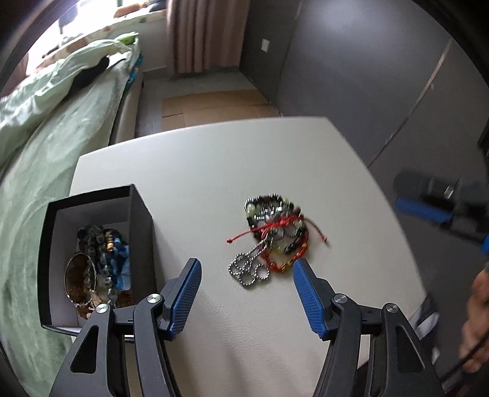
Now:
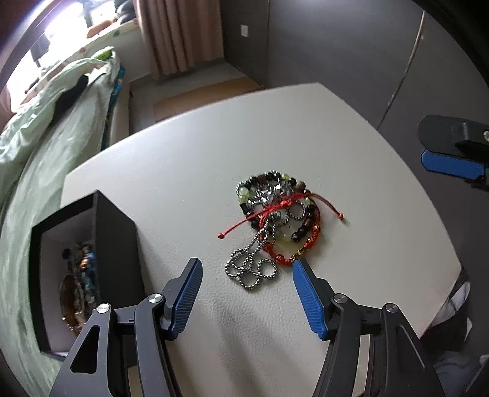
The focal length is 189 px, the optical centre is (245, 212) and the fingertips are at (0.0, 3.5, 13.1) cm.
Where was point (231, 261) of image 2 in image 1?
[234, 262]
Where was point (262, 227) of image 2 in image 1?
[263, 238]
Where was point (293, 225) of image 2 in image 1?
[286, 240]
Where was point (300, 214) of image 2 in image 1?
[293, 233]
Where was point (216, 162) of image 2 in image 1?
[229, 177]
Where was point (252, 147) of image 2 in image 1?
[261, 170]
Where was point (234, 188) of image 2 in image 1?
[243, 203]
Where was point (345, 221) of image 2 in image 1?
[328, 244]
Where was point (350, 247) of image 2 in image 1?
[329, 264]
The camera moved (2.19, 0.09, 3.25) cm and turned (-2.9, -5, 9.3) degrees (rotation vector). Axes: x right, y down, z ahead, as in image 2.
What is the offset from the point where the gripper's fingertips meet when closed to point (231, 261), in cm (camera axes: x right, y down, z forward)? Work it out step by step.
Match in image 1: (234, 262)
Lens distortion: small
Without the rotation = (234, 262) rotated by (2.9, 5, -9.3) degrees = (258, 252)
Shift in x = 258 - 231 = 27 px
Pixels from centre = 258 - 245 = 13 px
Depth = (focal length * move right - pixels from centre * move ahead) / shift = (189 * 2.19 - 13 * 3.25) / 27 = (413.91 - 42.25) / 27 = 371.66 / 27 = 13.8 cm
Right of the camera = (x - centre x) * depth / focal length = (231 - 245) * 13.8 / 189 = -1.0 cm
Down from the camera = (y - centre y) * depth / focal length = (261 - 212) * 13.8 / 189 = 3.6 cm
From the fingertips = (right, down, depth) - fingertips = (-1.0, 3.6, 13.8) - (0.0, 3.5, 13.1) = (-1.0, 0.1, 0.7) cm
Would closing now pinch that exact spot? maybe
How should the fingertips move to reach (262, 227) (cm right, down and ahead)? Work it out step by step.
Match in image 1: (263, 238)
Lens distortion: small
Without the rotation = (263, 238) rotated by (2.9, 5, -9.3) degrees = (283, 224)
Shift in x = 283 - 262 = 21 px
Pixels from centre = 283 - 245 = 38 px
Depth = (focal length * move right - pixels from centre * move ahead) / shift = (189 * 2.19 - 38 * 3.25) / 21 = (413.91 - 123.5) / 21 = 290.41 / 21 = 13.8 cm
Right of the camera = (x - centre x) * depth / focal length = (262 - 245) * 13.8 / 189 = 1.2 cm
Down from the camera = (y - centre y) * depth / focal length = (227 - 212) * 13.8 / 189 = 1.1 cm
From the fingertips = (right, down, depth) - fingertips = (1.2, 1.1, 13.8) - (0.0, 3.5, 13.1) = (1.2, -2.4, 0.7) cm
Would closing now pinch that exact spot? no
